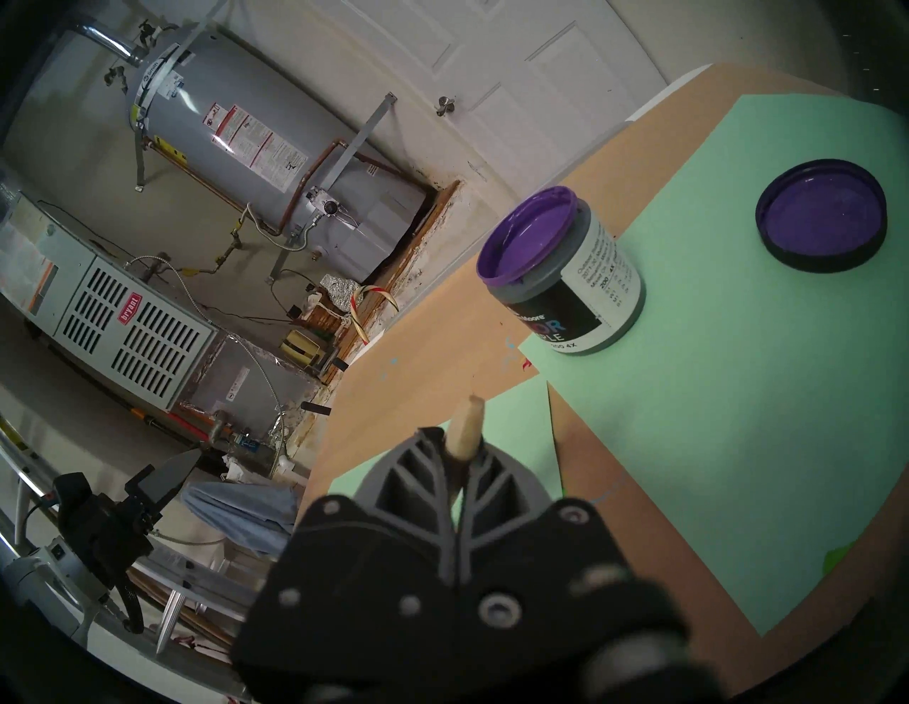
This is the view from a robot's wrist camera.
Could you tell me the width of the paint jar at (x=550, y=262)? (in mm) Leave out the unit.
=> 65
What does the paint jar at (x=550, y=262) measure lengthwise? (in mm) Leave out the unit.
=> 102
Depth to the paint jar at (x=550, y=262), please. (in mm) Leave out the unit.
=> 166
